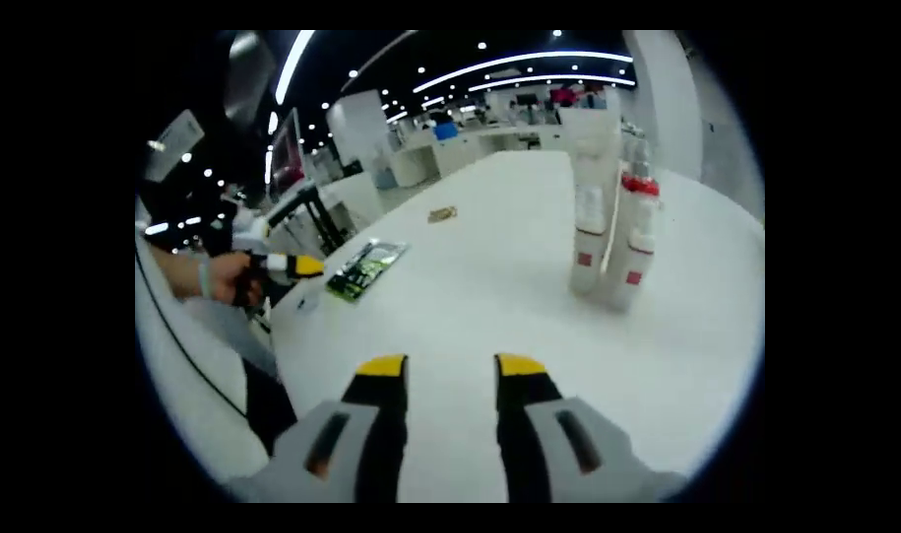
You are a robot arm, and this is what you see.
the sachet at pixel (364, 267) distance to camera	36.1 cm.
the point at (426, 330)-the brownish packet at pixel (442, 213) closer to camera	The point at (426, 330).
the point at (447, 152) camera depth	260.1 cm.
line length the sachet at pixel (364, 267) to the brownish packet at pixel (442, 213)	21.1 cm.
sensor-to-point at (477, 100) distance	429.0 cm.
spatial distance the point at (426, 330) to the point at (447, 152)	288.7 cm.
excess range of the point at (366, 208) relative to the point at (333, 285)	154.3 cm.
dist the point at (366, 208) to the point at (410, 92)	478.1 cm.
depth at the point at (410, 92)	415.4 cm.
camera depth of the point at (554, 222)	32.3 cm.
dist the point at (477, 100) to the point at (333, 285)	606.1 cm.
